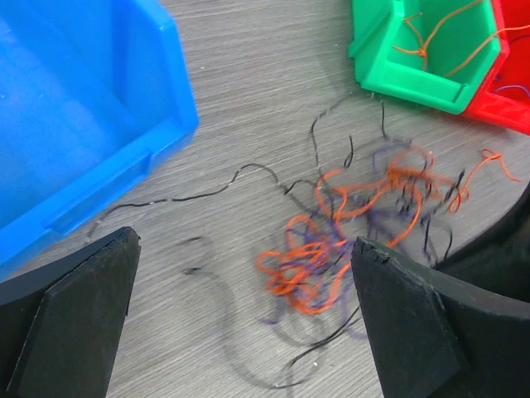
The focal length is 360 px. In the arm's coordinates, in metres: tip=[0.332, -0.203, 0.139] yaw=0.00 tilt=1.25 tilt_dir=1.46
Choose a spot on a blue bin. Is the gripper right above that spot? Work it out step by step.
Blue bin: at (49, 109)
Going straight down, the gripper lands at: (194, 283)
Error right in the image ~ -0.116 m
Error up in the image ~ 0.120 m
Image right, in the arm's axes = (cos(yaw), sin(yaw)) = (cos(0.00), sin(0.00)) = (1.000, 0.000)
Image up, in the arm's axes = (-sin(yaw), cos(yaw)) = (0.000, 1.000)
Move = error right * image right + error up * image up = -0.116 * (1.000, 0.000) + 0.120 * (0.000, 1.000) = (-0.116, 0.120) m
Goal = tip + move = (0.332, -0.203) + (-0.116, 0.120) = (0.216, -0.083) m
Distance to move = sqrt((-0.116)**2 + 0.120**2) = 0.167 m
Lined up (within 0.02 m)? 0.167 >= 0.02, so no
